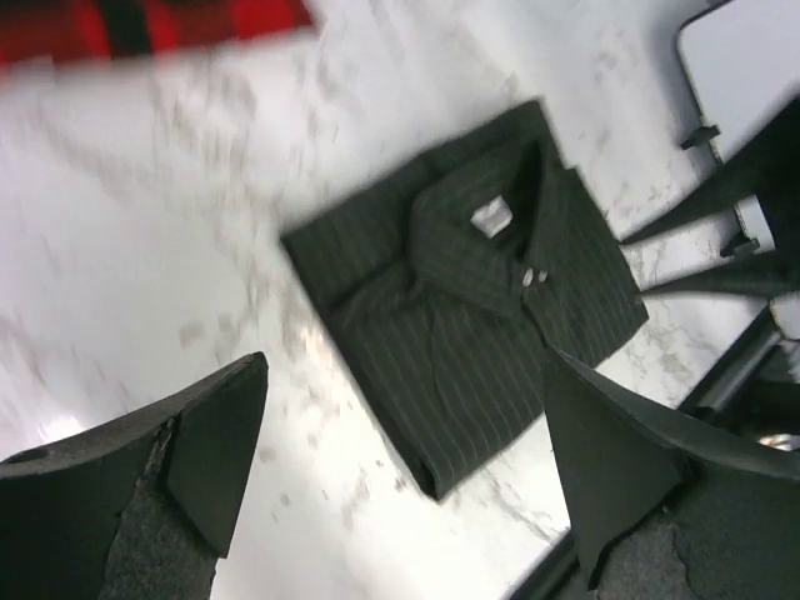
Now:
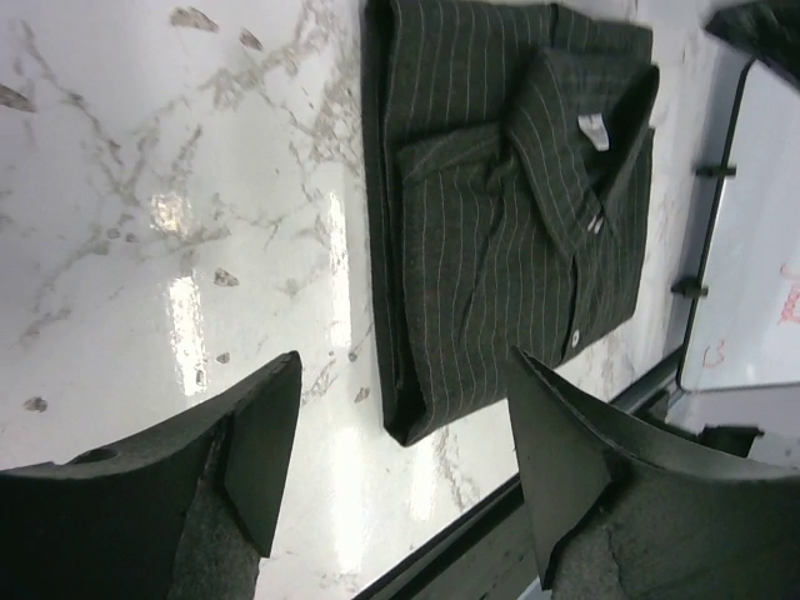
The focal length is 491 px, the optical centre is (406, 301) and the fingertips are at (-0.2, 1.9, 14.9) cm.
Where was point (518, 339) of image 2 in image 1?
[504, 391]
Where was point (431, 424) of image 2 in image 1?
[443, 484]
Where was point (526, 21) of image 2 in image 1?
[398, 183]
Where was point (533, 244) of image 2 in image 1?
[480, 319]
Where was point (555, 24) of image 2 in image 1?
[431, 164]
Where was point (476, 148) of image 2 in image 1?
[388, 286]
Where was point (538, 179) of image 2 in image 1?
[449, 282]
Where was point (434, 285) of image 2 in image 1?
[399, 386]
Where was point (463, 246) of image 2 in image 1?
[408, 351]
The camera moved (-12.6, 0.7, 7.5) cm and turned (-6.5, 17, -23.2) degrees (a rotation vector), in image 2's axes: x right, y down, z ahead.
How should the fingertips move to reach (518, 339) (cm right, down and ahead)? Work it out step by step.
Same point in image 1: (504, 391)
Lens distortion: small
With the camera's turn undone = (504, 391) rotated by (6.5, -17, 23.2) degrees = (329, 337)
Disparity in x = 329 - 518 = -189 px
Pixels from centre = 329 - 406 = -77 px
Depth = (focal length × move right - pixels from centre × move ahead) / disparity = (491 × (-12.6) - (-77) × 7.5) / (-189) = (-6186.6 - (-577.5)) / (-189) = -5609.1 / (-189) = 29.7 cm
Right of the camera = (x - centre x) × depth / focal length = (518 - 406) × 29.7 / 491 = 6.8 cm
Down from the camera = (y - centre y) × depth / focal length = (339 - 301) × 29.7 / 491 = 2.3 cm
From the fingertips = (right, down, depth) - fingertips = (6.8, 2.3, 29.7) - (-0.2, 1.9, 14.9) = (7.0, 0.4, 14.8) cm
Would the fingertips close on that exact spot? no
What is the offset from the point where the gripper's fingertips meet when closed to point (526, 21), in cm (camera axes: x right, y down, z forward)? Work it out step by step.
Same point in image 1: (398, 183)
Lens distortion: small
With the camera's turn undone = (398, 183) rotated by (6.5, -17, 23.2) degrees = (312, 94)
Disparity in x = 312 - 526 = -214 px
Pixels from centre = 312 - 406 = -94 px
Depth = (focal length × move right - pixels from centre × move ahead) / disparity = (491 × (-12.6) - (-94) × 7.5) / (-214) = (-6186.6 - (-705)) / (-214) = -5481.6 / (-214) = 25.6 cm
Right of the camera ≈ 6.3 cm
Down from the camera ≈ -14.8 cm
From the fingertips = (right, down, depth) - fingertips = (6.3, -14.8, 25.6) - (-0.2, 1.9, 14.9) = (6.5, -16.7, 10.7) cm
Would the fingertips close on that exact spot? no
